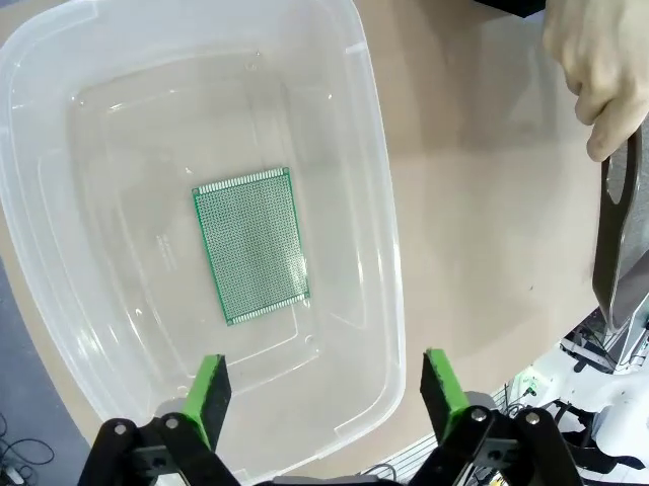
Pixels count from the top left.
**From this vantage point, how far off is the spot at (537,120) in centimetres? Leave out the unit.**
43.5

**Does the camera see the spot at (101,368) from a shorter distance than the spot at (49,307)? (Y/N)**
N

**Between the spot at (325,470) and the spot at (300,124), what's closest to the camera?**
spot at (300,124)

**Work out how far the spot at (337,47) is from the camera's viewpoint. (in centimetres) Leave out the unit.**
19.7

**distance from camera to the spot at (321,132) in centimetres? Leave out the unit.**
29.4

